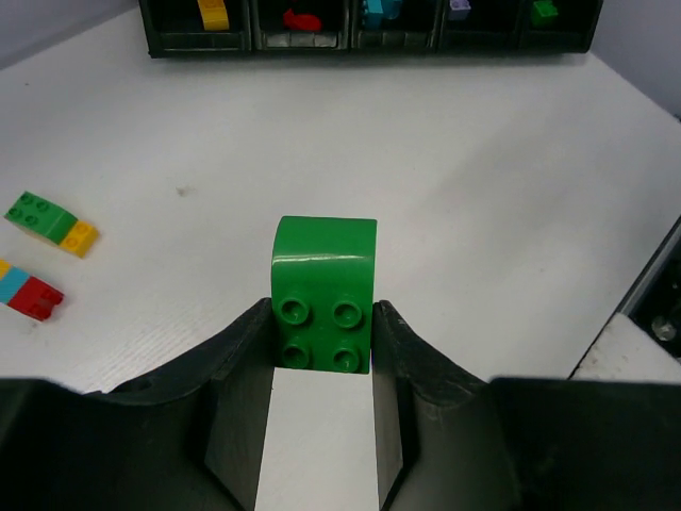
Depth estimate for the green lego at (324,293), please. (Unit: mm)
125
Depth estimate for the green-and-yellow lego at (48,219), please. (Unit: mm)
386
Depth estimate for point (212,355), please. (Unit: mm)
94
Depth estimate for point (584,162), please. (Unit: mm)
559
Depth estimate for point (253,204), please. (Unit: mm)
464
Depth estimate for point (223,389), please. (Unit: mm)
81
